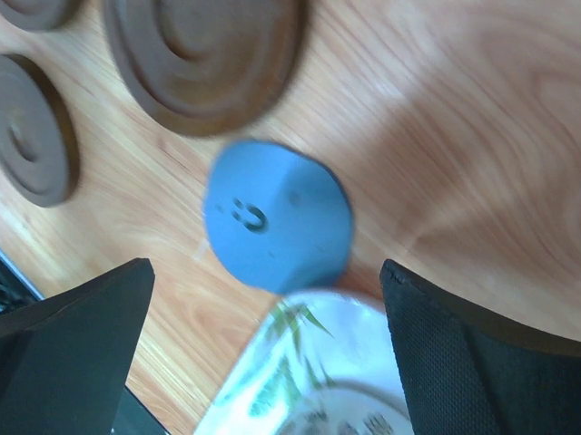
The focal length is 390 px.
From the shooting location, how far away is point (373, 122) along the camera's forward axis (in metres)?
0.15

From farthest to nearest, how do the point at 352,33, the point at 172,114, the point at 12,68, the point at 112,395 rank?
the point at 12,68 > the point at 172,114 > the point at 352,33 > the point at 112,395

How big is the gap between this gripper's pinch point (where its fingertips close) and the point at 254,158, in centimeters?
5.9

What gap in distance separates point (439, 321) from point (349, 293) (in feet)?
0.30

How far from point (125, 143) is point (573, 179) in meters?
0.22

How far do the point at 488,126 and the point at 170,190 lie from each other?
167mm

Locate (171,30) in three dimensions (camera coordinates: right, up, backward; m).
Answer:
(-0.055, 0.086, -0.177)

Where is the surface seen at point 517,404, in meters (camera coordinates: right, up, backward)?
(0.037, -0.030, -0.064)

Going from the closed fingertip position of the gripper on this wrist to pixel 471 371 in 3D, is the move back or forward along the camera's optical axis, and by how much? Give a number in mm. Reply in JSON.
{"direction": "back", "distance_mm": 70}

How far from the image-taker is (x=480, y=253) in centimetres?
14.8

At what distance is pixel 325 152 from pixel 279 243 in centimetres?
5.4

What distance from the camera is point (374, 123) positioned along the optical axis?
150 millimetres

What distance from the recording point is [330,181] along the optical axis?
167 millimetres

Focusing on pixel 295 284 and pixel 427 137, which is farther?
pixel 295 284

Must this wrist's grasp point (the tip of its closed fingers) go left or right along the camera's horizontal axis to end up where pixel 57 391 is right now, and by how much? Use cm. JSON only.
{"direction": "left", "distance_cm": 4.1}

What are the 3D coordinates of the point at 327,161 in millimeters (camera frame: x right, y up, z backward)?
(15, 24, -166)

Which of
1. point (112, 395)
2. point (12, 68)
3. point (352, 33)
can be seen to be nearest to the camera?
point (112, 395)

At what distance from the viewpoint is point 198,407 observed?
30.3 centimetres

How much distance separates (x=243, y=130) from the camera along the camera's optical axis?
0.601ft

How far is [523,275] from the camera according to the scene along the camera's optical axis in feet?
0.47

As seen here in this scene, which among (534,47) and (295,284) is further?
(295,284)

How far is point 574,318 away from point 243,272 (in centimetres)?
14.7

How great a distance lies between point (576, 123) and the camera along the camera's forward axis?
11.9 cm

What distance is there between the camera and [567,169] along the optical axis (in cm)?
12.4

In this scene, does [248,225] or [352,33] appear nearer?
[352,33]

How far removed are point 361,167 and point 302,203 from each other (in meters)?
0.03

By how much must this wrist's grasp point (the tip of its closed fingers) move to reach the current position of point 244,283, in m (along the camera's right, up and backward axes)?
(-0.015, -0.018, -0.070)
